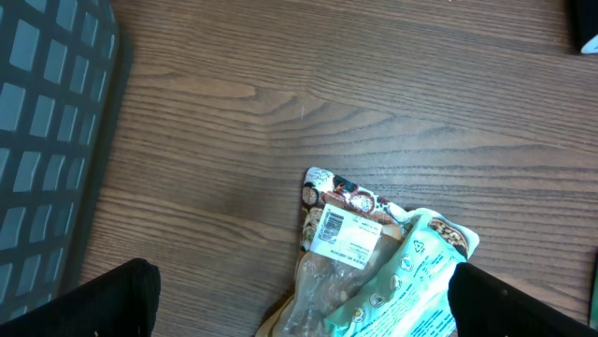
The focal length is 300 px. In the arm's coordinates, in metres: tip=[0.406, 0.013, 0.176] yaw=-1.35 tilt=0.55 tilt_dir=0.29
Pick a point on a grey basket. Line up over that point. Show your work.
Grey basket: at (59, 33)
Spot straight below the gripper: (306, 228)
Offset right in the image ≈ -0.156 m
Offset up in the image ≈ 0.125 m
Image right, in the arm's axes = (cos(yaw), sin(yaw)) = (cos(-1.35), sin(-1.35)) = (0.219, -0.976)
Image up, in the arm's axes = (-sin(yaw), cos(yaw)) = (0.976, 0.219)
Move = offset right × image right + offset up × image up = -0.156 × (0.219, -0.976) + 0.125 × (0.976, 0.219) = (0.088, 0.180) m
Target = tip + move = (0.406, 0.013) + (0.088, 0.180) = (0.494, 0.193) m
Length of the move = √(0.088² + 0.180²) = 0.200 m
Lined up already (within 0.02 m)? 0.200 ≥ 0.02, so no
